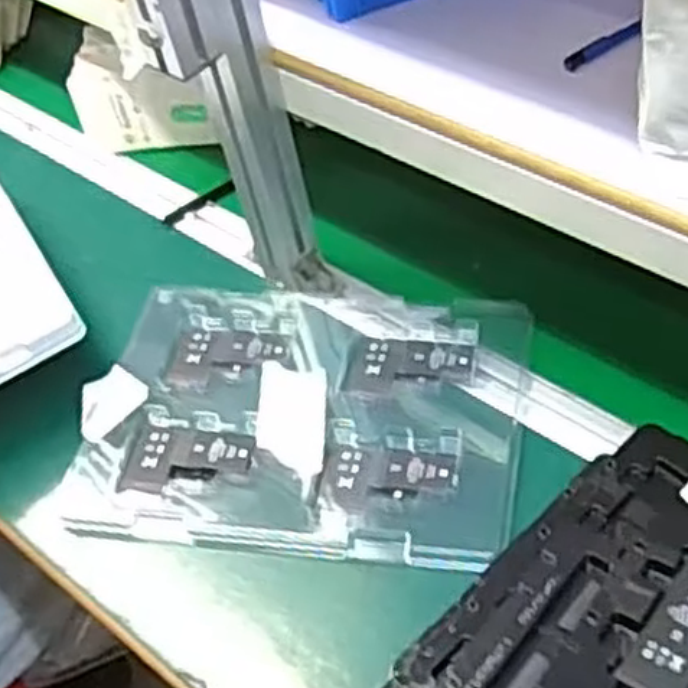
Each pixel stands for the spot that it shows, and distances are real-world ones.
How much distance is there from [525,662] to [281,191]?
1.345ft

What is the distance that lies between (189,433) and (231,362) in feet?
0.243

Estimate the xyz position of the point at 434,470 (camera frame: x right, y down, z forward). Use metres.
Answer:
(0.066, 0.092, 0.724)

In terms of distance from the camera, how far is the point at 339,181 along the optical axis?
0.985m

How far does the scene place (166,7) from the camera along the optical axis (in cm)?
63.0

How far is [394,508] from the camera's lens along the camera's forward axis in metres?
0.713

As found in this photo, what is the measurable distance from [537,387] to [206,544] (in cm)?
27.0

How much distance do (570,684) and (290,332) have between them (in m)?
0.385

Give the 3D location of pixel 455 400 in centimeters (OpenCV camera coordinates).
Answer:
(8.5, 4.3, 75.8)

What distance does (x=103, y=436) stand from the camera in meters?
0.779

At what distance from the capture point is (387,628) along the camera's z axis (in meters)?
0.666

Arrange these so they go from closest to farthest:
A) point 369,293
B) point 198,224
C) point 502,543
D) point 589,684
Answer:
point 589,684, point 502,543, point 369,293, point 198,224

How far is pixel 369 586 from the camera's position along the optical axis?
687 millimetres

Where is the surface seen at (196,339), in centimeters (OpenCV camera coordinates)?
(-12.2, -0.4, 84.1)

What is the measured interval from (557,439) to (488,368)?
0.082 meters

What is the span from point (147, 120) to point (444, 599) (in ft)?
1.868

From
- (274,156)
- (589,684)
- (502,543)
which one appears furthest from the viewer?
(274,156)

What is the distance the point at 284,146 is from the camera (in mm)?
774

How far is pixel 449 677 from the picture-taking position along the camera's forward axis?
585mm

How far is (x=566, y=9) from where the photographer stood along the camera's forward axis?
0.726 meters

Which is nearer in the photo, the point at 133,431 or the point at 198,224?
the point at 133,431

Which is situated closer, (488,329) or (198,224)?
(488,329)

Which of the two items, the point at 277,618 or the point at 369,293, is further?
the point at 369,293
